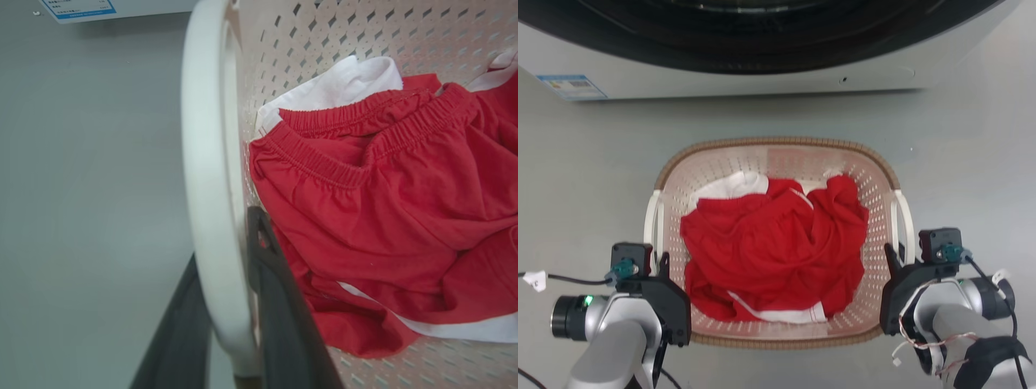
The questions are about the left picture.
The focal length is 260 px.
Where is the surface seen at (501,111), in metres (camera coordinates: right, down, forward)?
(0.182, -0.062, 0.205)

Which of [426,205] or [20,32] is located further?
[20,32]

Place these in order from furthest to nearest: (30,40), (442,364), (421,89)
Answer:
1. (30,40)
2. (421,89)
3. (442,364)

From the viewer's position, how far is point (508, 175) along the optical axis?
0.170 metres

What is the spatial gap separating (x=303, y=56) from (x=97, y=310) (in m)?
0.254

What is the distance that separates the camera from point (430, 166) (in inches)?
6.67

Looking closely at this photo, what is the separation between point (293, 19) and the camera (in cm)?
15.5

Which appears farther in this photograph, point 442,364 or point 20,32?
point 20,32

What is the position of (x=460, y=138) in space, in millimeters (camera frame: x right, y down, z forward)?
(122, -34, 165)

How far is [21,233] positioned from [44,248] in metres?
0.025

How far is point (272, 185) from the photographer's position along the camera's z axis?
171 mm

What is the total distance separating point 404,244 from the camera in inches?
6.86

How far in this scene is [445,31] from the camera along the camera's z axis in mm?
185

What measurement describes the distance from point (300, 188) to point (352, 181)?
0.031 meters

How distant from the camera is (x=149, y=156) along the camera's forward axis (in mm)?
233

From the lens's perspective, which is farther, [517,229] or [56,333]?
[56,333]

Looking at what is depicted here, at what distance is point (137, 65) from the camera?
0.245 meters

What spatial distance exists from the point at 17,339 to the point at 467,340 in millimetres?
338

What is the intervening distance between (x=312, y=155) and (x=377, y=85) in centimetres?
7.9

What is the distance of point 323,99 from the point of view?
0.197m

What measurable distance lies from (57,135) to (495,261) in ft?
1.176

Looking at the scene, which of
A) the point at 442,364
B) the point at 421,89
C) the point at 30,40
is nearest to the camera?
the point at 442,364

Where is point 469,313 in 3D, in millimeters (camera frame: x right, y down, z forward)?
(133, 75, 166)
